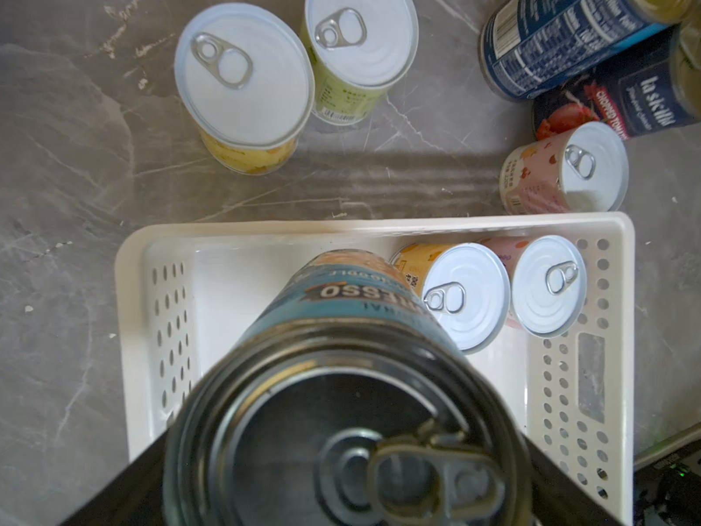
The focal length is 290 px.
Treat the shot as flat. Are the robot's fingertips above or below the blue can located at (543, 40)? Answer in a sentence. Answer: The robot's fingertips appear below the blue can located at (543, 40) in the shot.
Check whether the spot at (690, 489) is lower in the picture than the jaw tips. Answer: Yes.
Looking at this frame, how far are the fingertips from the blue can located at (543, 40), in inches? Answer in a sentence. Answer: From the fingertips, the distance to the blue can located at (543, 40) comes to 11.4 in.
